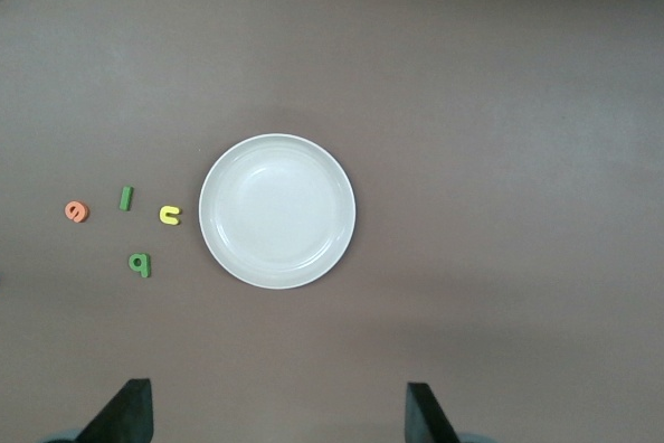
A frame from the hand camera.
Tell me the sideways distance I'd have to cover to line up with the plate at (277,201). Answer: Probably 29 mm left.
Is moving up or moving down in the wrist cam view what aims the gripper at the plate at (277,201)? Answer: Camera frame says up.
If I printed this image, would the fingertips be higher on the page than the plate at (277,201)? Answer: No.
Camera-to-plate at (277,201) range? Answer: Maybe 566 mm.
